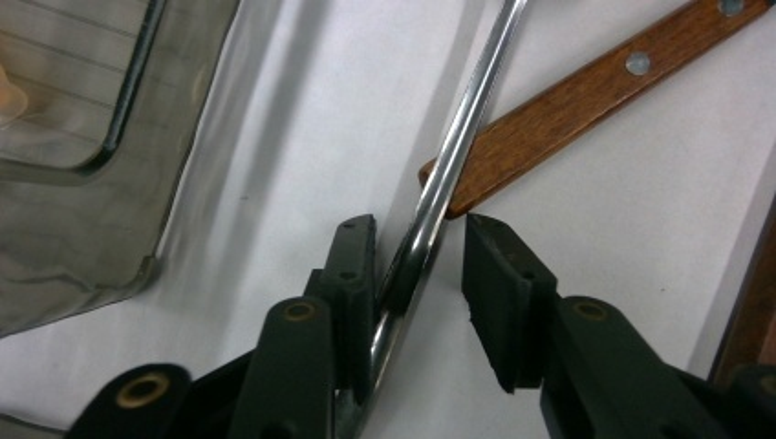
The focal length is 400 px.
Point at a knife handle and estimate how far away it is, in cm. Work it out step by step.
Pixel: (546, 123)
Opposite edges: (583, 67), (613, 111)
Apparent size = sqrt((613 - 583)^2 + (111 - 67)^2) = 53 px
Physical size: about 1.4 cm
Depth = focal length * physical size / apparent size = 400 * 1.4 / 53 = 10.6 cm
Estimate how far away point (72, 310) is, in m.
0.085
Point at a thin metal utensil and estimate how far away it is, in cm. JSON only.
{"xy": [398, 297], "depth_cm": 9.1}
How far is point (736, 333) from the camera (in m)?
0.106
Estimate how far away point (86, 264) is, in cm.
8.3
